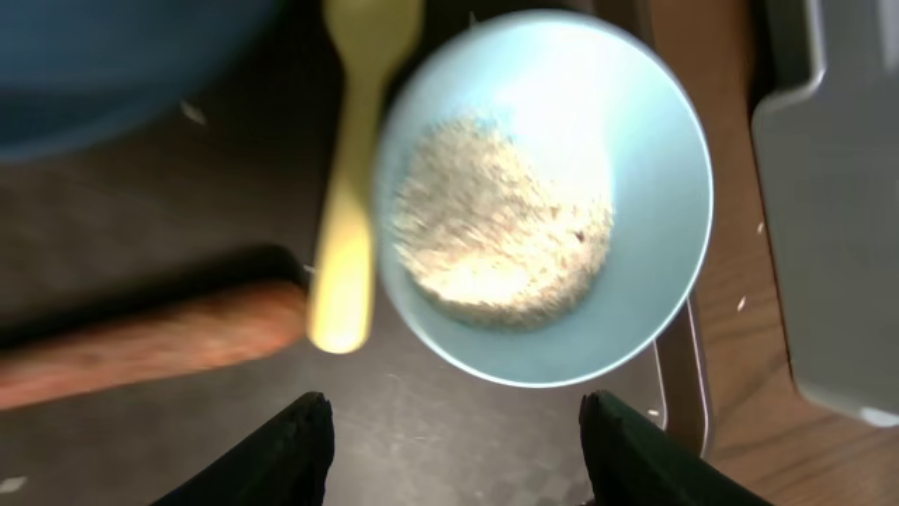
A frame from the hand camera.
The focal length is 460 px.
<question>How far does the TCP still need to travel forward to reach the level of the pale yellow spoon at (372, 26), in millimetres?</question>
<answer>approximately 113 mm</answer>
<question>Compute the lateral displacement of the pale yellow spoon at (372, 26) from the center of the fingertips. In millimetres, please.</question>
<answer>left 28 mm</answer>
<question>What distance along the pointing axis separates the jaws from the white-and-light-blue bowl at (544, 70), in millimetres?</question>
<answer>approximately 102 mm</answer>
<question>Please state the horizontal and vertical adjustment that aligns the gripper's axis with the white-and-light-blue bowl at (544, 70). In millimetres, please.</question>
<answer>right 33 mm and up 59 mm</answer>
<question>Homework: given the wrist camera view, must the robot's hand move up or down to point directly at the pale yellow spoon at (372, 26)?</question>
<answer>up</answer>
